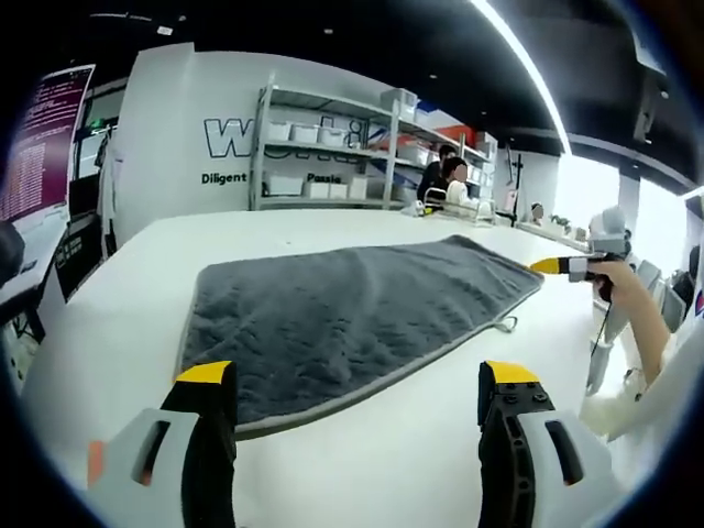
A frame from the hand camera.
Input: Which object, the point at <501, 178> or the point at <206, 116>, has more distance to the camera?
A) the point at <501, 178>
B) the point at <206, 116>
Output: A) the point at <501, 178>
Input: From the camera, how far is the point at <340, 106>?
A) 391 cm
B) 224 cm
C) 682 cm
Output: B) 224 cm
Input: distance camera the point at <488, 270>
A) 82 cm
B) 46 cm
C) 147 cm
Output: B) 46 cm
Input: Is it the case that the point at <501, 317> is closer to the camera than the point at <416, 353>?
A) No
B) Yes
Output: A) No
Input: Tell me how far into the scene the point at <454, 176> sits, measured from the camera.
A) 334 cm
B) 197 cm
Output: B) 197 cm
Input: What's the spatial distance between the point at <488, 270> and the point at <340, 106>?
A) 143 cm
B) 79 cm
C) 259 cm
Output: C) 259 cm
